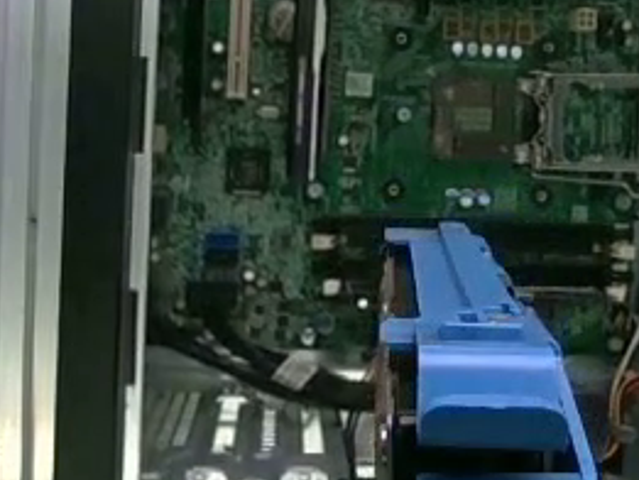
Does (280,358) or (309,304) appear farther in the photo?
(309,304)

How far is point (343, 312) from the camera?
1.596ft

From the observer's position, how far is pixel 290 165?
47.7cm

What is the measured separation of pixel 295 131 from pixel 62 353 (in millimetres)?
177

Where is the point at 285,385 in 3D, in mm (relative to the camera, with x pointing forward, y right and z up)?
(430, -14, -62)

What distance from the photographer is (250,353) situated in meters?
0.42

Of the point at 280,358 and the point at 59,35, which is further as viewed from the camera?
the point at 59,35

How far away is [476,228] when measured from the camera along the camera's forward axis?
19.01 inches

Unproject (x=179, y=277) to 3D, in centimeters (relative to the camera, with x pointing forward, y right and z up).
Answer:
(48.2, -6.7, -1.8)

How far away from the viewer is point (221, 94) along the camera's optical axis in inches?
18.54

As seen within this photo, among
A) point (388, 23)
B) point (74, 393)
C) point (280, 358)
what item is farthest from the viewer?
point (388, 23)

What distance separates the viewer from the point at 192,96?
18.54 inches

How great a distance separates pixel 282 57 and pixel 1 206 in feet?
0.52

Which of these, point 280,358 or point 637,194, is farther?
point 637,194

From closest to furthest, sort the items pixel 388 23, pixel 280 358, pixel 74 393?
pixel 74 393 → pixel 280 358 → pixel 388 23

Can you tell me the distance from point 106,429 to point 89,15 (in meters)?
0.14

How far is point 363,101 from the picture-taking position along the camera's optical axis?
477 mm

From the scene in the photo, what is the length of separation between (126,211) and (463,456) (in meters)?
0.22

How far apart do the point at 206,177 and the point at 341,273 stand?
8.0 centimetres

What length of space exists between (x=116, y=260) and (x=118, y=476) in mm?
71

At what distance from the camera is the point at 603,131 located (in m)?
0.48

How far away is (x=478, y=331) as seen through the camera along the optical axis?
13.8 cm

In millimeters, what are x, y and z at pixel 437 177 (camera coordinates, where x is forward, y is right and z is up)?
(481, 59, 31)
